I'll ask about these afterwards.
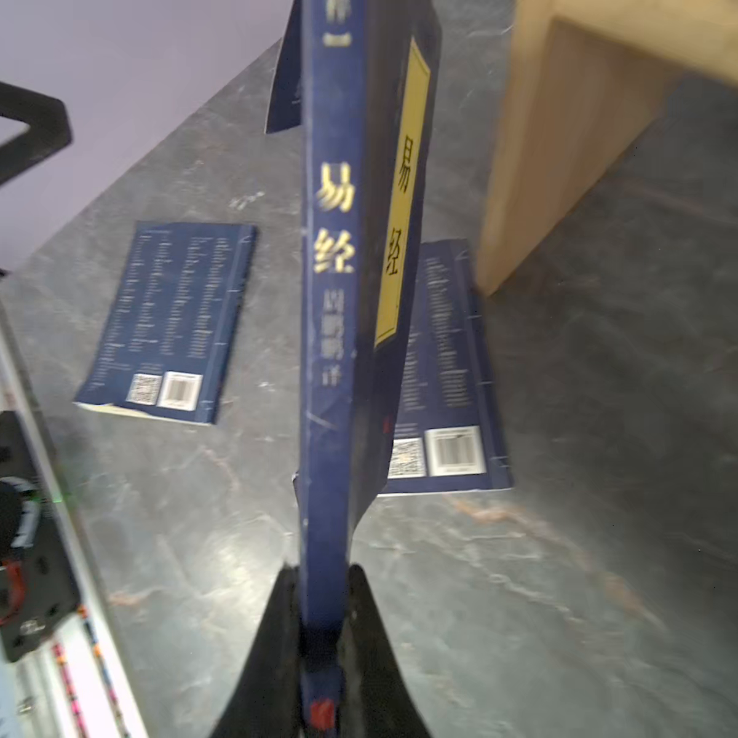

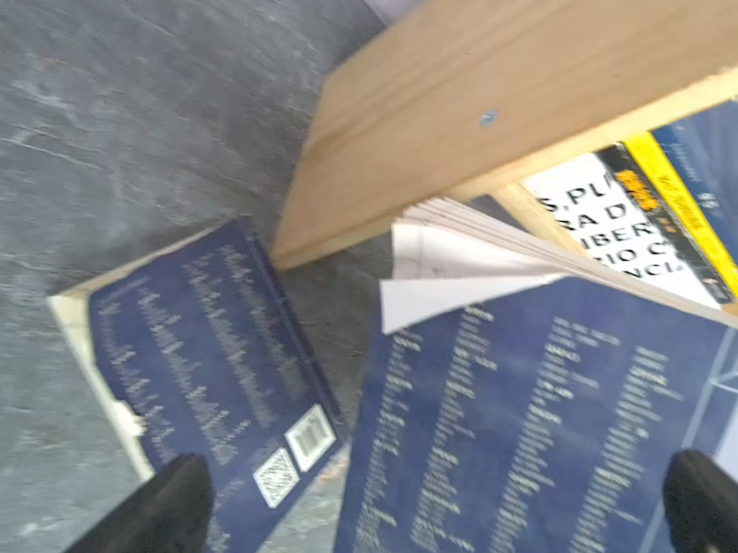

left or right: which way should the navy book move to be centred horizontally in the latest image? right
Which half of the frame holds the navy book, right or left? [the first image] left
